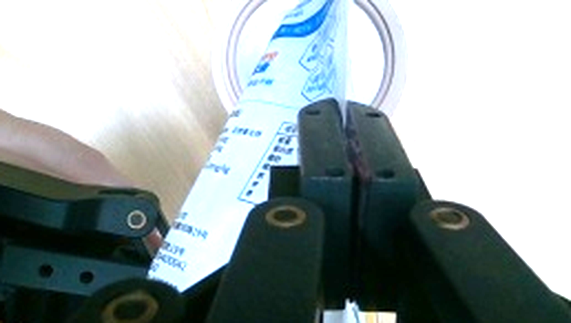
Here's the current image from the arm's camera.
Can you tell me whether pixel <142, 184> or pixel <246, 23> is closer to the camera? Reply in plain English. Going with pixel <246, 23>.
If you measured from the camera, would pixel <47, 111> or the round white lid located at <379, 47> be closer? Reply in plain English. That's the round white lid located at <379, 47>.
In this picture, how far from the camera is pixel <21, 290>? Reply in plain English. About 0.129 m from the camera.
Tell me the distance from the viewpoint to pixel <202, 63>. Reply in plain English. Roughly 0.281 m from the viewpoint.
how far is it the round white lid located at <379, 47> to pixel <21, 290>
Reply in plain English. About 0.147 m apart.
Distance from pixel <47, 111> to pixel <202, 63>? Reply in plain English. It comes to 0.095 m.
